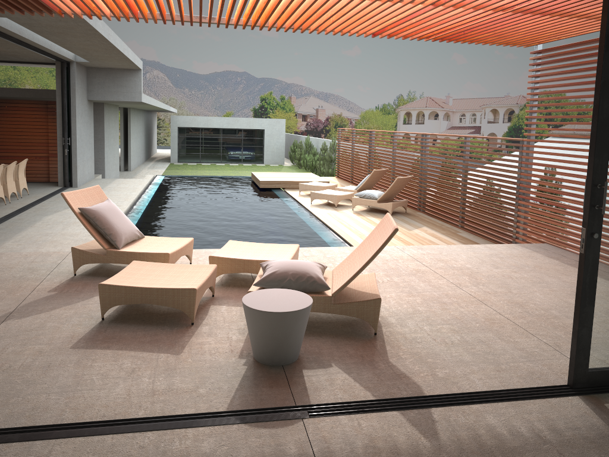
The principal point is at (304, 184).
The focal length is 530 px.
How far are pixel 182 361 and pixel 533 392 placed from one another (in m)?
2.20

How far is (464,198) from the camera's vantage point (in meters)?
9.82

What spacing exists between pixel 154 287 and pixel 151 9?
11.2 feet

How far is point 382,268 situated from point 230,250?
67.2 inches

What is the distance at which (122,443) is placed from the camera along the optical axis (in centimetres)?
252

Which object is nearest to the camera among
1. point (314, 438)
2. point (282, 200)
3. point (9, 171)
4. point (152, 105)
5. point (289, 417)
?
point (314, 438)

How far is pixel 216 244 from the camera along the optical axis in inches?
316

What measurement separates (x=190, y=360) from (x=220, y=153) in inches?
1128

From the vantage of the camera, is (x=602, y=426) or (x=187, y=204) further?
(x=187, y=204)

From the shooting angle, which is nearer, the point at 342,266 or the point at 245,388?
the point at 245,388

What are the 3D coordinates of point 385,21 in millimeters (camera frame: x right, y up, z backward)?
(947, 1897, -6132)

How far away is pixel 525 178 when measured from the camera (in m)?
7.93

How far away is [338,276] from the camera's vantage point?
14.2 feet

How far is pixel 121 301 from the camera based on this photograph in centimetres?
406

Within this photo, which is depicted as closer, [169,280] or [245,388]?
[245,388]

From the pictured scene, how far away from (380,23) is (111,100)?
443 inches

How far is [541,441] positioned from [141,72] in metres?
14.6

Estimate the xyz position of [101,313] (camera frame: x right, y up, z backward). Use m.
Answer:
(-1.58, -1.00, -4.09)

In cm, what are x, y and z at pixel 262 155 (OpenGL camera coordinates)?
(-256, 176, -3213)

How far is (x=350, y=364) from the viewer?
347cm

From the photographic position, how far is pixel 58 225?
906 cm

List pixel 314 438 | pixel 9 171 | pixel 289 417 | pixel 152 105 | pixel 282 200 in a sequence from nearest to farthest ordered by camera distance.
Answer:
1. pixel 314 438
2. pixel 289 417
3. pixel 9 171
4. pixel 282 200
5. pixel 152 105

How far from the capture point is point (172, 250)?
204 inches
